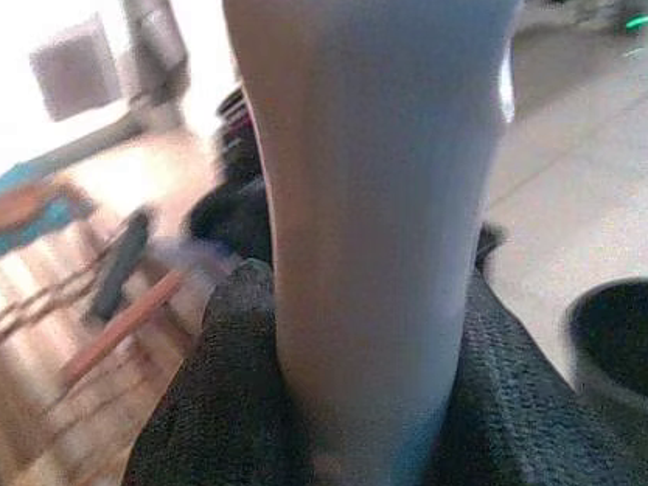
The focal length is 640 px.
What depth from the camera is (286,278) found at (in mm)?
62

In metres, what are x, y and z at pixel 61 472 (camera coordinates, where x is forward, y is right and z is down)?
(0.532, -0.228, 0.199)

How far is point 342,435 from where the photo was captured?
2.61 inches

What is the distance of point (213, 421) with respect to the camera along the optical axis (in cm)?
6.0

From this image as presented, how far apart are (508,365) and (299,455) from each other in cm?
2.5

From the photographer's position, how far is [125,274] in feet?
2.11

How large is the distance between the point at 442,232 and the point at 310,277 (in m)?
0.01

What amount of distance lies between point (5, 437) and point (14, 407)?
0.140ft

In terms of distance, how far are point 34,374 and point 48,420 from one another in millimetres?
73

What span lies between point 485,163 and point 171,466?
0.131 ft

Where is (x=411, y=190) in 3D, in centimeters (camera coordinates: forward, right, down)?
(5.5, 0.7, -0.5)

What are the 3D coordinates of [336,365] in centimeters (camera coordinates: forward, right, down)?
(6.3, 0.1, 1.2)

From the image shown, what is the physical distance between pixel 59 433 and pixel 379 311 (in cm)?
59.0

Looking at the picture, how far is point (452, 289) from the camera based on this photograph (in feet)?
0.20

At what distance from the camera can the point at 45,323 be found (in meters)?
0.70

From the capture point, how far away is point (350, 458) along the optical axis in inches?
2.65

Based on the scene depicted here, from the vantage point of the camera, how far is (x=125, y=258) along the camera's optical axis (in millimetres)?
659

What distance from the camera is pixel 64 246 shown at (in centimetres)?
79.8
